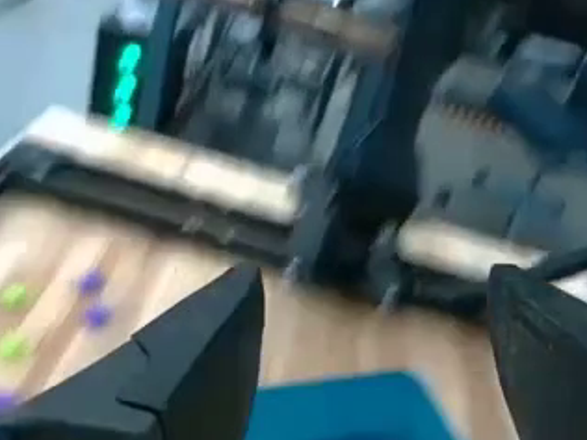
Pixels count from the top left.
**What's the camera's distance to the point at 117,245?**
around 24.6 in

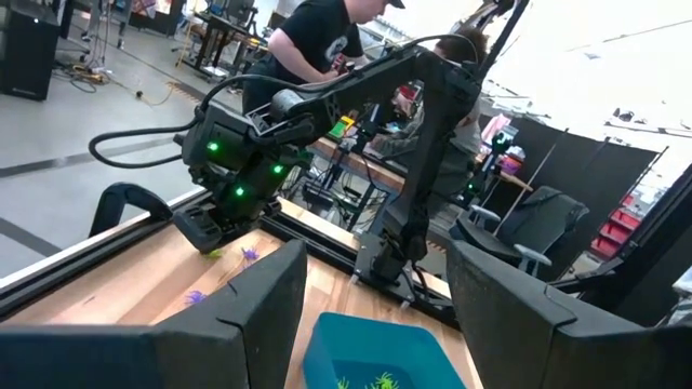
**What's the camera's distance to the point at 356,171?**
around 67.6 in

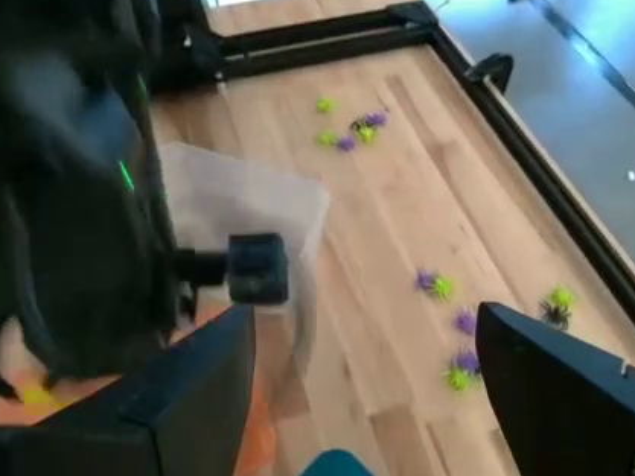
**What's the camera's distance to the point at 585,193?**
around 66.9 in

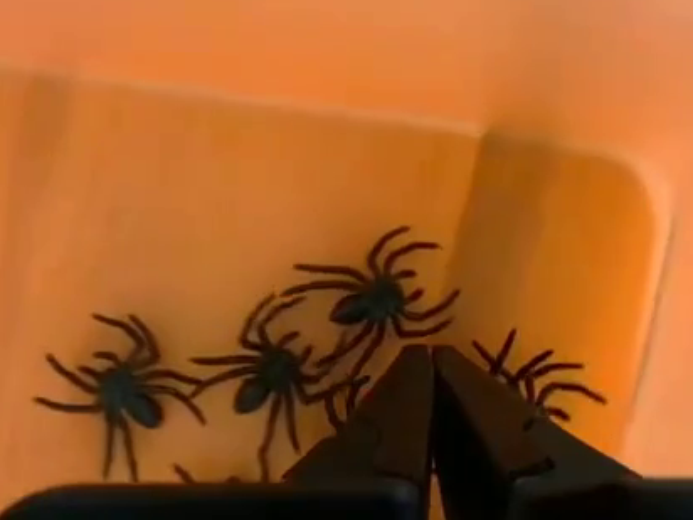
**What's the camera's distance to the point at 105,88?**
around 4.9 in

